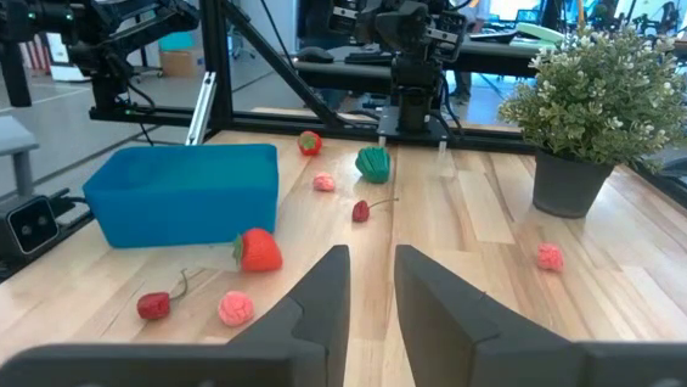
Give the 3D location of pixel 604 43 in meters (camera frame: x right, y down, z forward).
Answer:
(0.268, -0.154, 0.400)

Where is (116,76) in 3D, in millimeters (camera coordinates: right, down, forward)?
(-440, -227, 751)

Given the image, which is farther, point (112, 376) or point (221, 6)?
point (221, 6)

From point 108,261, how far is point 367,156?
1.106ft

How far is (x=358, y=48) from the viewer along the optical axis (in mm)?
1264

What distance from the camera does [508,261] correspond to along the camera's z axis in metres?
0.402

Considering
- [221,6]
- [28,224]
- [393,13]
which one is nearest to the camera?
[28,224]

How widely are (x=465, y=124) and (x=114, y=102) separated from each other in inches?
27.74

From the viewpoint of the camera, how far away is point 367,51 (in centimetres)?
118.6

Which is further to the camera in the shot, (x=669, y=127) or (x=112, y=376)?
(x=669, y=127)

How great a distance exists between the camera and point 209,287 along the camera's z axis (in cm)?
34.7

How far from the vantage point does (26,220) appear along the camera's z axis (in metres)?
0.357

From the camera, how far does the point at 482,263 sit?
39.6cm

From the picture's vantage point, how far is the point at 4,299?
1.054 feet

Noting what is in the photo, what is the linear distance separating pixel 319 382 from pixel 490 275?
0.368 meters

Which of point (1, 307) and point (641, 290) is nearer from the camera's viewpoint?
point (1, 307)

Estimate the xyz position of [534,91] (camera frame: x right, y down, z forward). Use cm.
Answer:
(21.4, -11.4, 43.9)

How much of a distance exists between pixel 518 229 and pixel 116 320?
416mm

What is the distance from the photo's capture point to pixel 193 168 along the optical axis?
474 mm

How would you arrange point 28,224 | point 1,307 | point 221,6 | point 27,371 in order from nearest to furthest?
point 27,371 → point 1,307 → point 28,224 → point 221,6

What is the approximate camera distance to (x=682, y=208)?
52.1cm

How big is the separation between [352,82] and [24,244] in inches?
34.15

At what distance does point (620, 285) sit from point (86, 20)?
0.910 metres
